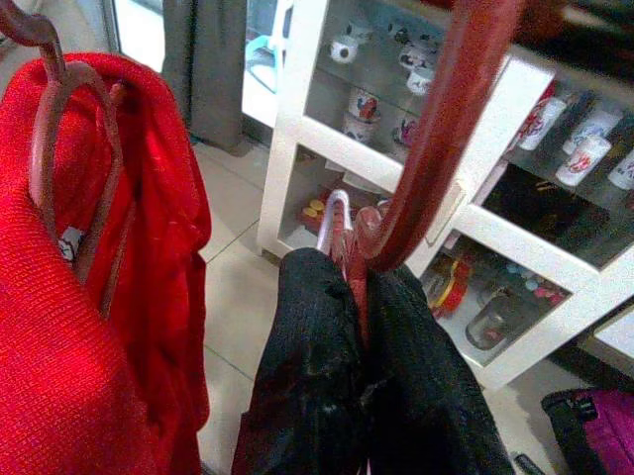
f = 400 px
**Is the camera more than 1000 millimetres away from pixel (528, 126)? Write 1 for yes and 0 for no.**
0

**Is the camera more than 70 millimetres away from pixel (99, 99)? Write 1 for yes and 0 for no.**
1

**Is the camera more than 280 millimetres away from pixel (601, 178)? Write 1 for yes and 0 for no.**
1

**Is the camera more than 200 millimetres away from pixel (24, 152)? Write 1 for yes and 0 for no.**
0

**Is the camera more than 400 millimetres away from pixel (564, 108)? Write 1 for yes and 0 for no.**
1

